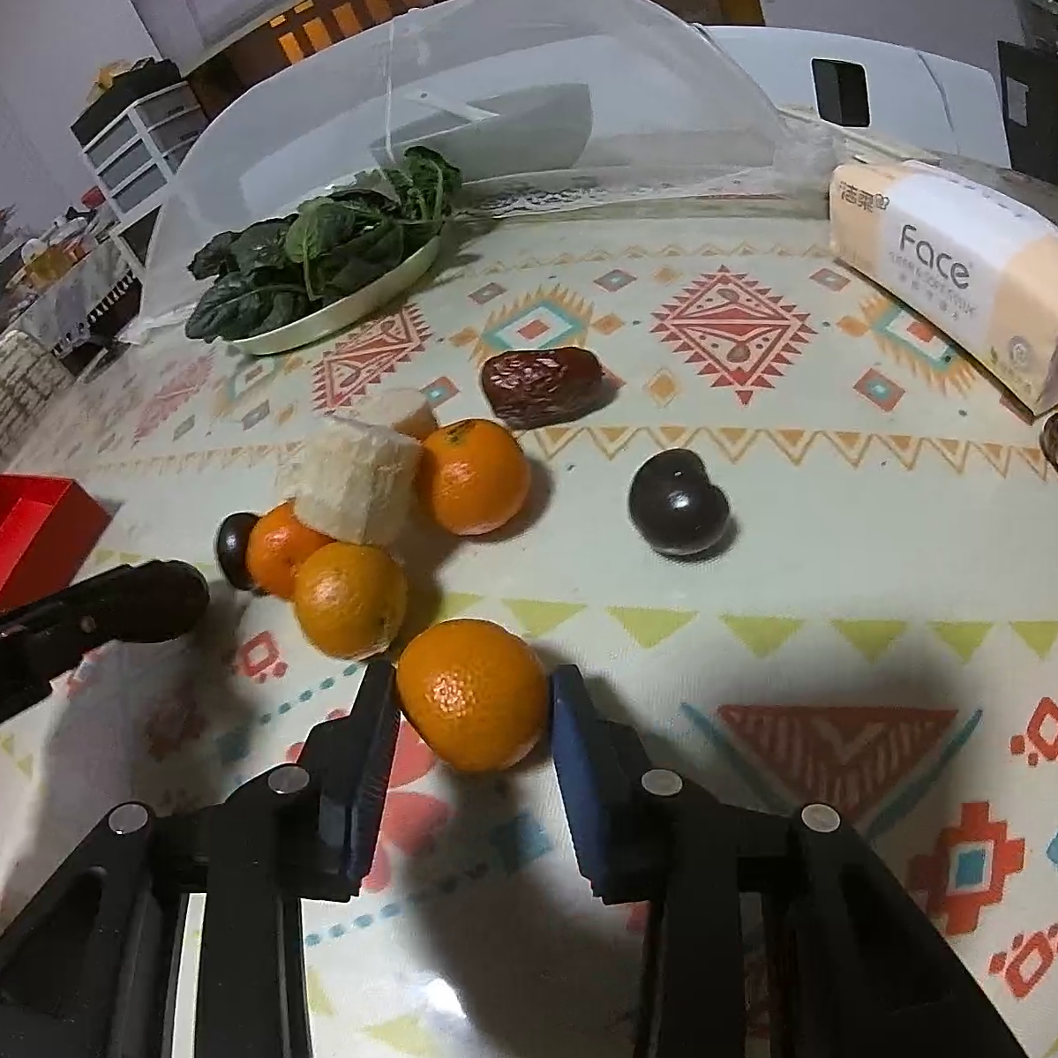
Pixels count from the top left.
In reality, the orange mandarin at (x=474, y=692) is 3.0cm wide.
Looking through the camera, the orange mandarin at (x=474, y=692) is about 10.6cm away.
Between the orange mandarin at (x=474, y=692) and the dark plum at (x=679, y=502), the distance is 7.0cm.
The distance from the camera to the dark plum at (x=679, y=502) is 13.0cm.
